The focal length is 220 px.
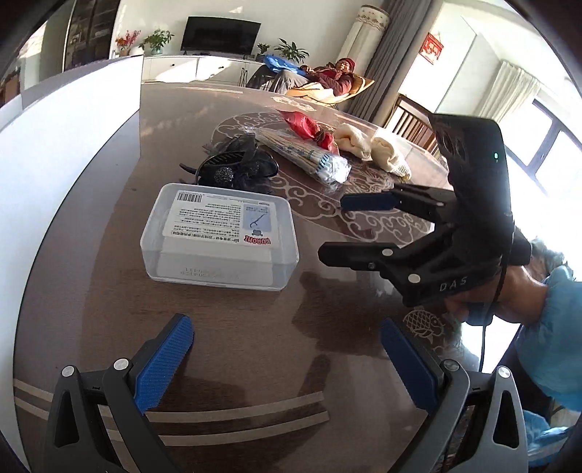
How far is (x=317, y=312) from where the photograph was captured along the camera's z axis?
14.7 centimetres

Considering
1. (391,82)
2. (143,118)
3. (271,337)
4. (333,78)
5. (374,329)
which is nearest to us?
(271,337)

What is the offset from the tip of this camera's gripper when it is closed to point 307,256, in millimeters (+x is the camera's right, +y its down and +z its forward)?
(18, -32, 44)

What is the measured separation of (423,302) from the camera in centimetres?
11.4

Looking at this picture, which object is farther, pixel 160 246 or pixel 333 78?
pixel 333 78

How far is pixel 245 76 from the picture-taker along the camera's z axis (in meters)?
1.965

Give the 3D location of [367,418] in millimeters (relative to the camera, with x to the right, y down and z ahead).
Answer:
(53, 107, 108)

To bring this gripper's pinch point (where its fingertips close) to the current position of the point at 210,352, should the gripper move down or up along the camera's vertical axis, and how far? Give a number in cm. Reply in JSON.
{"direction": "down", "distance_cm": 2.1}

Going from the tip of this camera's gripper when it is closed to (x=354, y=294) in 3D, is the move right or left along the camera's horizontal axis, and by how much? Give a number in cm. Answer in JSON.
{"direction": "right", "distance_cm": 5.4}

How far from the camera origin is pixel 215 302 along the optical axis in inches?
5.10

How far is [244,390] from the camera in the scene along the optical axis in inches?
4.06

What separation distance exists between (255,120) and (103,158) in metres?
0.240

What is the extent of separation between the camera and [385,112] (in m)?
2.006

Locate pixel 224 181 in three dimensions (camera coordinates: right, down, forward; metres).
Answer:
(-0.052, -0.060, 0.179)

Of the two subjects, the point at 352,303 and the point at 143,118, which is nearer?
the point at 352,303

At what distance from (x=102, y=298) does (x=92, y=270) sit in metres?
0.024

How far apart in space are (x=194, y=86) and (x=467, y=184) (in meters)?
0.560

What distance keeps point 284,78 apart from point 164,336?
5.877 ft

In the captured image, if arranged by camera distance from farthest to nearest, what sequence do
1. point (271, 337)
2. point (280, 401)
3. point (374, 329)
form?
point (374, 329)
point (271, 337)
point (280, 401)

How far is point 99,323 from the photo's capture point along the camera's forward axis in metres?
0.094

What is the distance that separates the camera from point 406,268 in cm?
12.5

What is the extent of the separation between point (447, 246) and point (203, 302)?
0.169m

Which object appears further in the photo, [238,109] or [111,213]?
[238,109]

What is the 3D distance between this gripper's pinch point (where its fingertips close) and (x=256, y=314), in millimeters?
18

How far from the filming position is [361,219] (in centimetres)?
23.1

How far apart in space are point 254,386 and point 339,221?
6.58 inches

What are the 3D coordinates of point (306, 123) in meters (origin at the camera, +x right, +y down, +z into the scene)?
(0.030, -0.182, 0.279)
